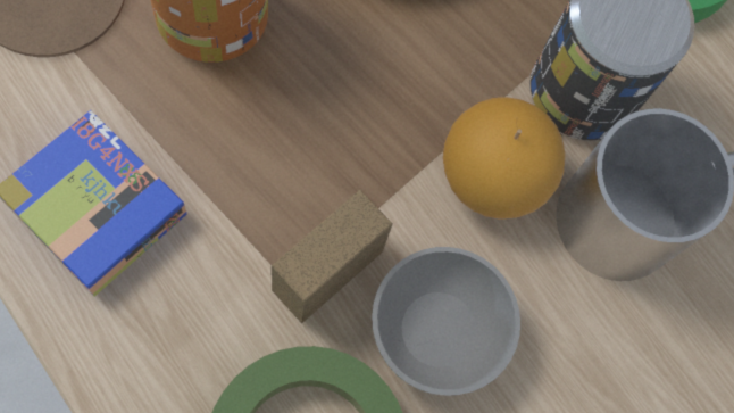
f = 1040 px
In camera coordinates, pixel x=616, y=72 has a depth of 58.2 cm.
The can at x=611, y=48 lies at a distance from pixel x=25, y=390 of about 98.3 cm.
The range from the camera to the mug at x=650, y=190 is 67.1 cm.
The camera sees the can at x=611, y=48 at a depth of 58.1 cm.
Between pixel x=56, y=262 and pixel x=25, y=390, the one closer to the camera is pixel x=56, y=262.
As the crow flies, pixel x=616, y=72 to the mug at x=650, y=190 is 11.9 cm.
